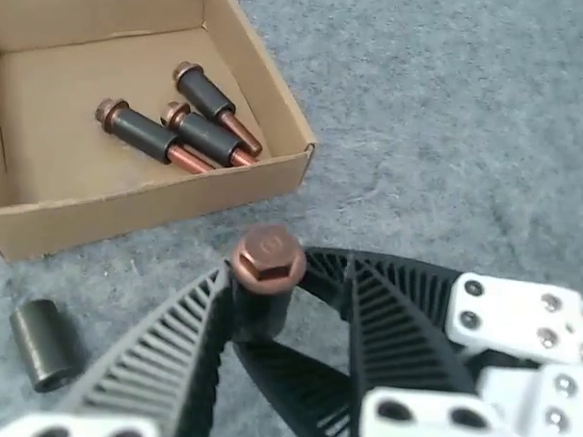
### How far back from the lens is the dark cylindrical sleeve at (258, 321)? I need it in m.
I'd say 0.12 metres.

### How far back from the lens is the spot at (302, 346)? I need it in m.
I'd say 0.20 metres.

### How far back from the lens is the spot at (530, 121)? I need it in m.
I'd say 0.31 metres.

